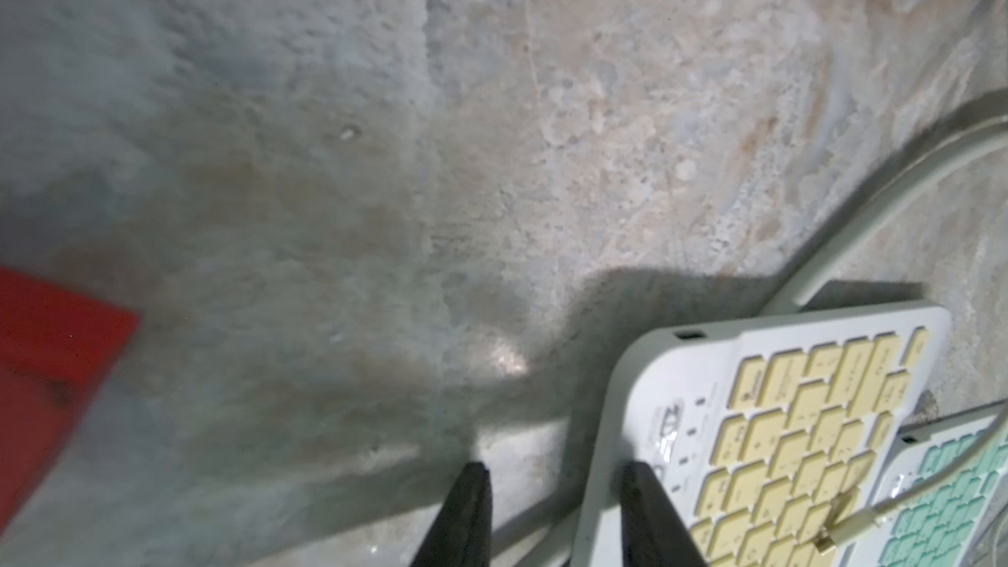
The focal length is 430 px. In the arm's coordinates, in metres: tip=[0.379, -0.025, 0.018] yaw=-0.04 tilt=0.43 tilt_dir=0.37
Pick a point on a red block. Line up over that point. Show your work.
Red block: pixel (54, 365)
Where the gripper would land: (536, 449)
Error right in the image ≈ -0.068 m
Error up in the image ≈ 0.047 m
Image right, in the arm's axes = (cos(yaw), sin(yaw)) = (cos(-0.04), sin(-0.04)) = (0.999, -0.040)
Image up, in the arm's axes = (-sin(yaw), cos(yaw)) = (0.040, 0.999)
Move = error right * image right + error up * image up = -0.068 * (0.999, -0.040) + 0.047 * (0.040, 0.999) = (-0.066, 0.050) m
Target = tip + move = (0.379, -0.025) + (-0.066, 0.050) = (0.313, 0.025) m
Length of the move = sqrt((-0.066)^2 + 0.050^2) = 0.083 m
Lined up to begin with (within 0.02 m)? 0.083 >= 0.02, so no
